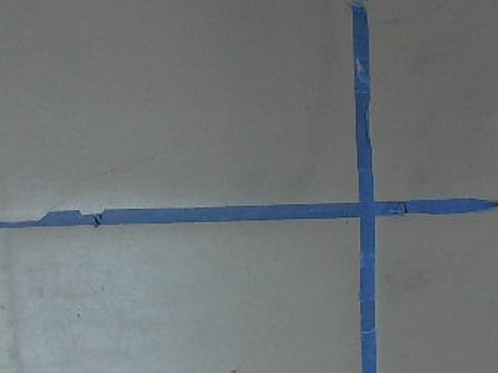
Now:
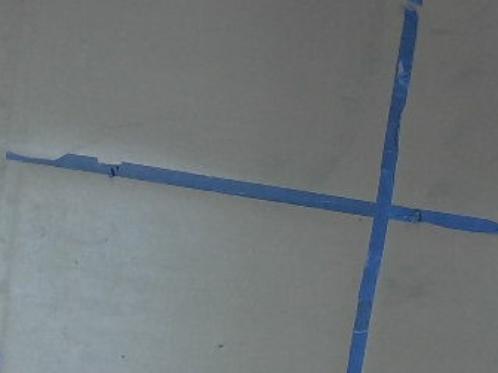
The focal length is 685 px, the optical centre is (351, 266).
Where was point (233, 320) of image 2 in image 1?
[242, 343]
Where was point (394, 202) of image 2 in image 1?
[377, 198]
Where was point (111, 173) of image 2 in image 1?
[96, 223]
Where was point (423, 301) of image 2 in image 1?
[424, 290]
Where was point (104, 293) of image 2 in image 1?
[112, 341]
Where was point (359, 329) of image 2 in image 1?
[367, 329]
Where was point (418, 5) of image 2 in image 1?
[364, 0]
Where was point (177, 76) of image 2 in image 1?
[141, 115]
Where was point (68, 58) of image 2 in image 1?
[33, 118]
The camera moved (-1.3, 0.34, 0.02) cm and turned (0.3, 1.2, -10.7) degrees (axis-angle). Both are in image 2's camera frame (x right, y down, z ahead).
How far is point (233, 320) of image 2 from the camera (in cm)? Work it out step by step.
Same point in image 1: (242, 343)
Lens distortion: small
Without the rotation = (242, 343) rotated by (-0.3, -1.2, 10.7) degrees = (214, 324)
Disparity in x = 214 − 233 = -19 px
Pixels from centre = 214 − 351 = -137 px
Depth = (focal length × move right − pixels from centre × move ahead) / disparity = (685 × (-1.3) − (-137) × 0.02) / (-19) = (-890.5 − (-2.74)) / (-19) = -887.76 / (-19) = 46.7 cm
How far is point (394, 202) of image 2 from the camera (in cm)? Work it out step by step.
Same point in image 1: (377, 198)
Lens distortion: small
Without the rotation = (377, 198) rotated by (-0.3, -1.2, 10.7) degrees = (375, 206)
Disparity in x = 375 − 394 = -19 px
Pixels from centre = 375 − 351 = 24 px
Depth = (focal length × move right − pixels from centre × move ahead) / disparity = (685 × (-1.3) − 24 × 0.02) / (-19) = (-890.5 − 0.48) / (-19) = -890.98 / (-19) = 46.9 cm
